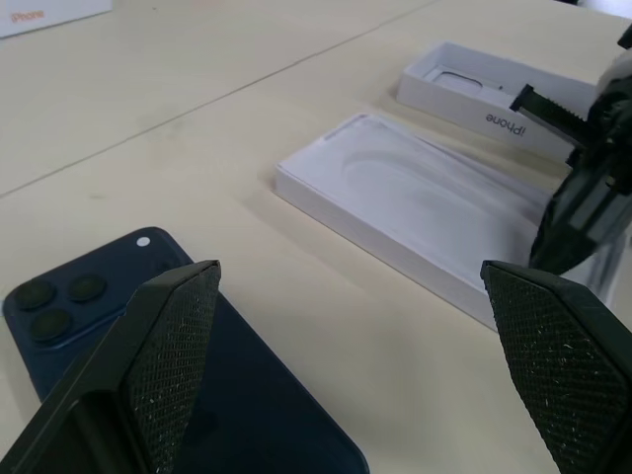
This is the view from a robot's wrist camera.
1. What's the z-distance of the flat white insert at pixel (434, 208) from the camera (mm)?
Around 234mm.
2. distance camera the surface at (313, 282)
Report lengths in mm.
About 198mm.
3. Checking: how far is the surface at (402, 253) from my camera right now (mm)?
Looks like 201mm.
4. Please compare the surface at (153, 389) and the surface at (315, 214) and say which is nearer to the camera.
Closer: the surface at (153, 389)
